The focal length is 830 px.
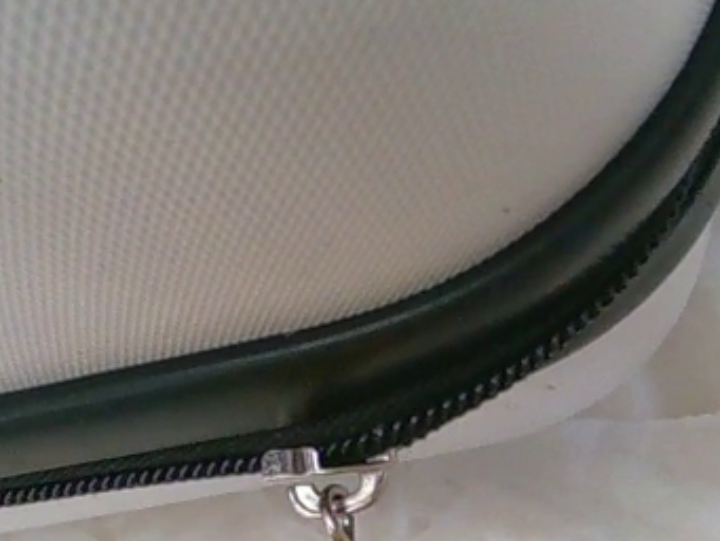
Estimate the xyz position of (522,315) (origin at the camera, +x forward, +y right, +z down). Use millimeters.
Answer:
(78, 15, 4)

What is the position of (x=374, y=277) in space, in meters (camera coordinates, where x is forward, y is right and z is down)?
(0.073, 0.001, 0.001)

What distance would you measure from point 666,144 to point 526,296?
0.019m

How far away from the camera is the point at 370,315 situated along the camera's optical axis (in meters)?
0.077

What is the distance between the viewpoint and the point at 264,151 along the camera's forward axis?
0.062m

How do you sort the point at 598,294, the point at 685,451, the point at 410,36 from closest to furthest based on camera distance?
the point at 410,36 < the point at 598,294 < the point at 685,451

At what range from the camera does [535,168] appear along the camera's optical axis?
7.0 centimetres

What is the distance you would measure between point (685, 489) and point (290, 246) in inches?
5.38

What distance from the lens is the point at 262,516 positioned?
0.208 m

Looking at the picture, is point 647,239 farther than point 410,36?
Yes

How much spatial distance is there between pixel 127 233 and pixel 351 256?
0.73 inches

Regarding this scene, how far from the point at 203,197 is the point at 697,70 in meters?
0.048

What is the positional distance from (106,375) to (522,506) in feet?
0.424

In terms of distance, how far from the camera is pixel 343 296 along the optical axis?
0.244 ft

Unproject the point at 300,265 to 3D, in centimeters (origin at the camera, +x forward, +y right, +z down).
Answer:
(7.1, -0.5, 0.0)

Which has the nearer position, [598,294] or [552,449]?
[598,294]

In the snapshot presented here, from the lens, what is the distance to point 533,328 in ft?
0.264

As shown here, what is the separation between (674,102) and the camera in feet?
0.253

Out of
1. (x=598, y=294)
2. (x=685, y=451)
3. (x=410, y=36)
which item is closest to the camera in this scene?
(x=410, y=36)

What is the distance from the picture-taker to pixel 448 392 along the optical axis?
0.082m

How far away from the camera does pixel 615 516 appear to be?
6.96 inches

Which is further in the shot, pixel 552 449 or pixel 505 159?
pixel 552 449

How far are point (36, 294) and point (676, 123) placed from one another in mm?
59
